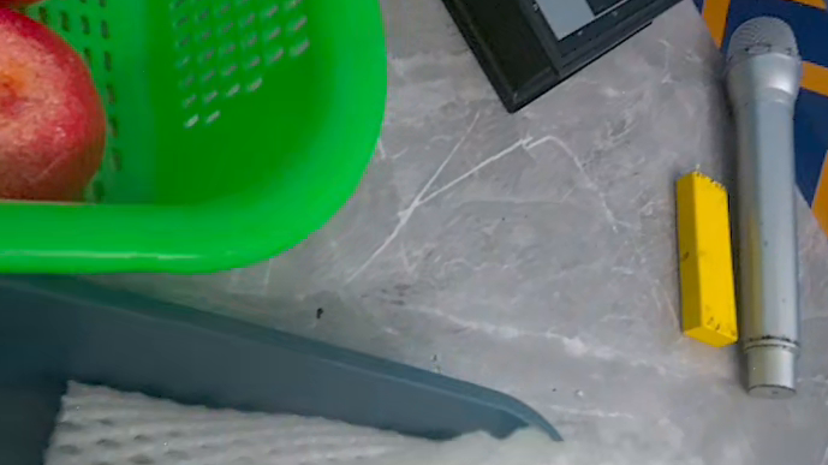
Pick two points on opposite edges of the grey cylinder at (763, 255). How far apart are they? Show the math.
True size ≈ 22.7 cm
Edge pixels: (763, 17), (763, 394)
Size in pixels = 394 - 17 = 377 px
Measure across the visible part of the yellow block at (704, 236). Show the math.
True size ≈ 9.4 cm
Edge pixels: (700, 173), (711, 344)
Size in pixels = √((711 - 700)² + (344 - 173)²) = 171 px
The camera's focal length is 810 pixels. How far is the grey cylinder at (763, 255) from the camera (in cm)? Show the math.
Distance = focal length · true size / size in pixels = 810 · 22.7 / 377 = 48.8 cm
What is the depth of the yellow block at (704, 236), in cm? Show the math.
Distance = focal length · true size / size in pixels = 810 · 9.4 / 171 = 44.5 cm
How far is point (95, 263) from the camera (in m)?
0.170
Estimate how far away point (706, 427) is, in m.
0.424
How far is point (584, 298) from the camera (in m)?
0.398
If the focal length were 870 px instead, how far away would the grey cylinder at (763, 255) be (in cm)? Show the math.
Distance = focal length · true size / size in pixels = 870 · 22.7 / 377 = 52.4 cm
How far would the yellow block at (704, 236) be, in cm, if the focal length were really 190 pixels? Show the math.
Distance = focal length · true size / size in pixels = 190 · 9.4 / 171 = 10.4 cm
